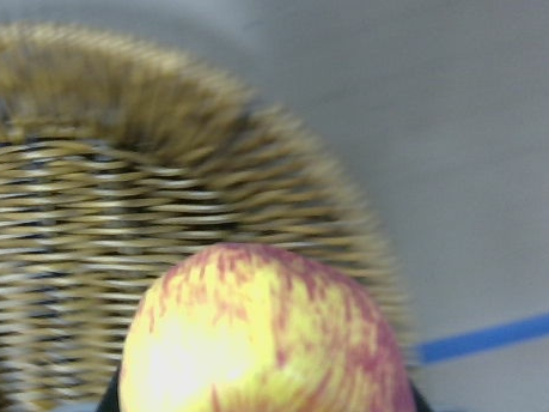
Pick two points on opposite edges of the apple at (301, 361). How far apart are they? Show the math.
True size ≈ 5.9 cm
Endpoints: (122, 361), (403, 361)
Size in the image = 403 - 122 = 281 px
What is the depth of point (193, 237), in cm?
22.1
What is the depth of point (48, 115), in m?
0.202
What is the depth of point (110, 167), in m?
0.215
